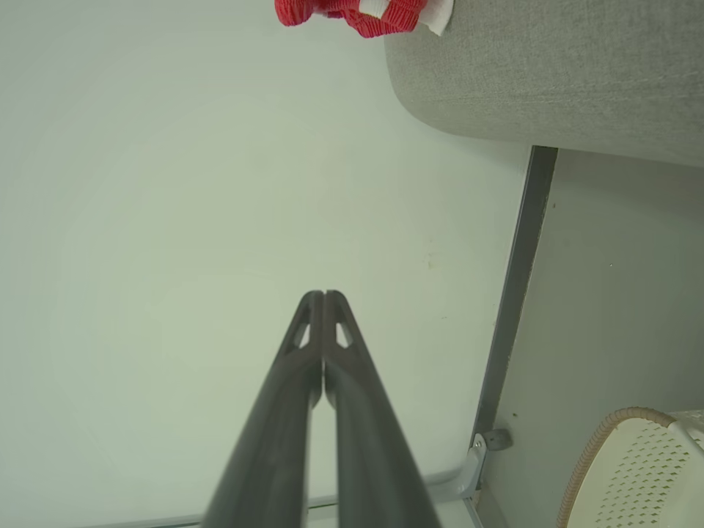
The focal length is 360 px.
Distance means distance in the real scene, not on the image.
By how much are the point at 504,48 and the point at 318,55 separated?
36.4cm

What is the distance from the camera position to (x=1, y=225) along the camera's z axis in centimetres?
51.5

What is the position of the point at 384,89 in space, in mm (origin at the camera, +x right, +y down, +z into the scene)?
(48, -260, 553)

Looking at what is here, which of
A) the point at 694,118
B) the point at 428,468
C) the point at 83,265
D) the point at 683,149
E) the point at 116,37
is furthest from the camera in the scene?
the point at 428,468

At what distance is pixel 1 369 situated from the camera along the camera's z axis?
1.960ft

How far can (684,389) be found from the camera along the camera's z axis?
443 mm

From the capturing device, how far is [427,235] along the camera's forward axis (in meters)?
0.661

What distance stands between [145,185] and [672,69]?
59.7cm

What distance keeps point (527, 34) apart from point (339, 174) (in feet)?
1.331

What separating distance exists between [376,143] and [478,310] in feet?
1.314

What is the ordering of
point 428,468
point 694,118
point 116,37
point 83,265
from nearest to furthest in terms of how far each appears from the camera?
1. point 694,118
2. point 116,37
3. point 83,265
4. point 428,468

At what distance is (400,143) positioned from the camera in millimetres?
590

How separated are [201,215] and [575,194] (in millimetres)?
618

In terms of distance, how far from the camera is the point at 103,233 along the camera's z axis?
556mm

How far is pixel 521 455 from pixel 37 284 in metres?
1.010

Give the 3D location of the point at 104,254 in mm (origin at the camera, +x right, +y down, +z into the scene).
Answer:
(-403, -17, 567)

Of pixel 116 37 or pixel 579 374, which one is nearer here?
pixel 116 37

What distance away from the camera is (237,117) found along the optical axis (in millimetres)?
534

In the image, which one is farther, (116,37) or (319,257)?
(319,257)

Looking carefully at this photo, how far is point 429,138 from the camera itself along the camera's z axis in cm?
59.6

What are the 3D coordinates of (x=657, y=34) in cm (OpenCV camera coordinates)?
(12.0, -9.0, 14.3)

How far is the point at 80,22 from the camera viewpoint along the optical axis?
0.451 metres

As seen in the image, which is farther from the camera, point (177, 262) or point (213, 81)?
point (177, 262)
